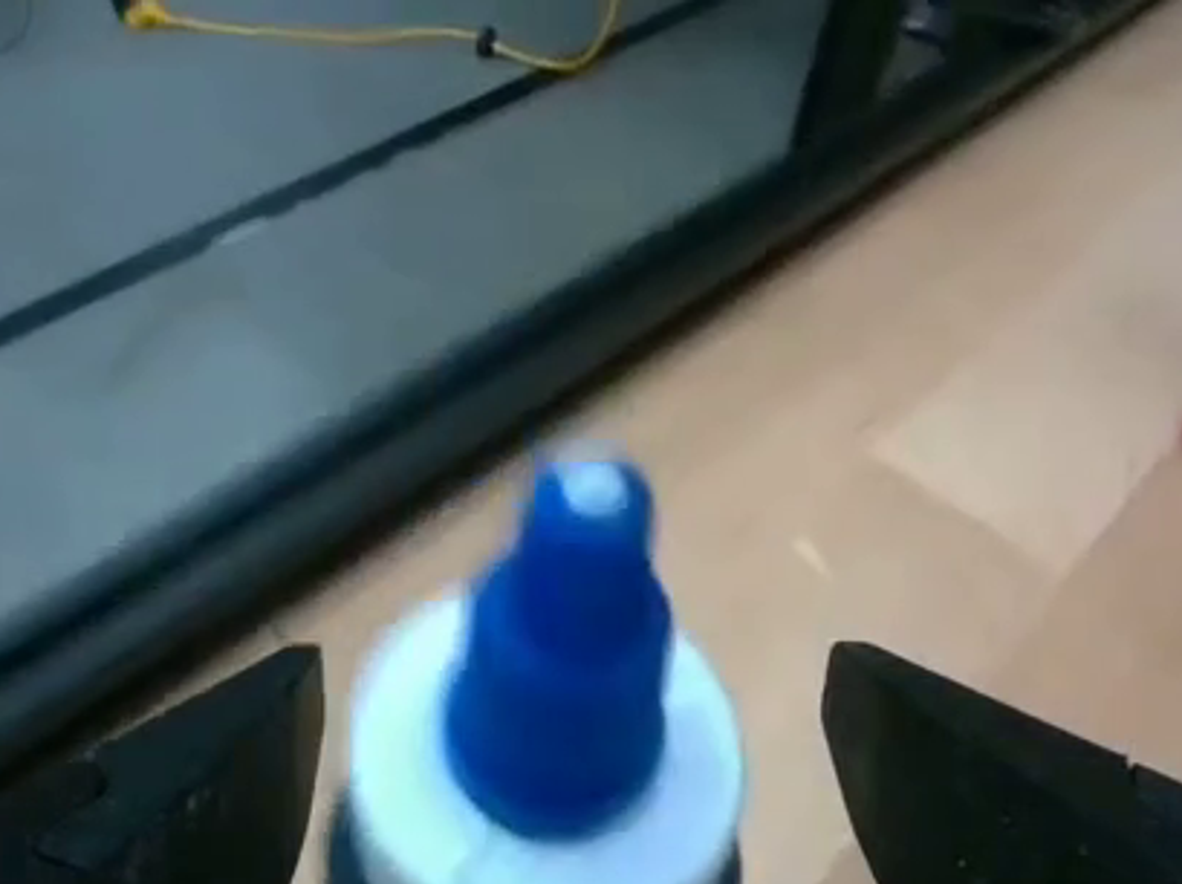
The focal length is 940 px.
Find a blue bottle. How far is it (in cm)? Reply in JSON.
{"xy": [556, 735], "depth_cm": 5.3}
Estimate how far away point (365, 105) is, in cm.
185.5
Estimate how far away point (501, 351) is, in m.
0.20
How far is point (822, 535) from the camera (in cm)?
19.5
